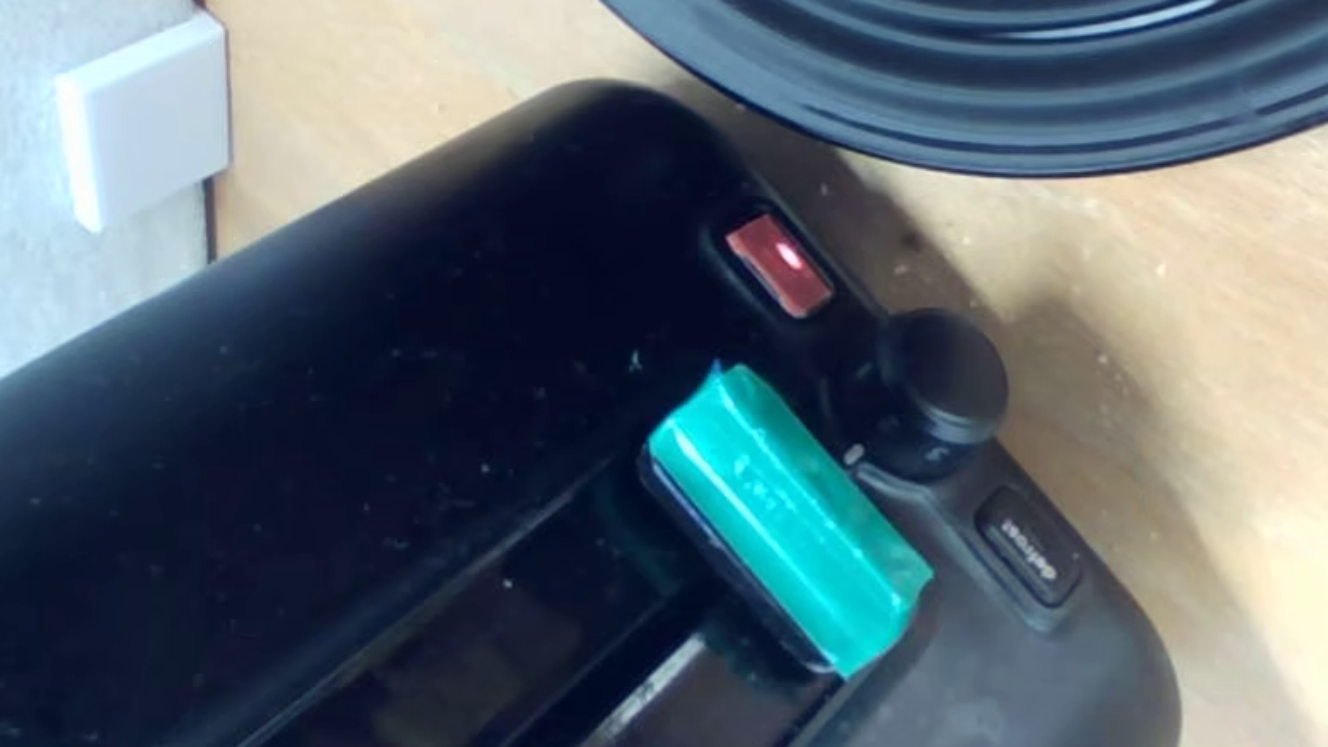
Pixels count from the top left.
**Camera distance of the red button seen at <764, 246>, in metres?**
0.290 m

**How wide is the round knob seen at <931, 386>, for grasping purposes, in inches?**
1.2 in

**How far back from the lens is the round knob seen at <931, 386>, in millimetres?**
274 mm

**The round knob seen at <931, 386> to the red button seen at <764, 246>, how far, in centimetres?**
5.2 cm

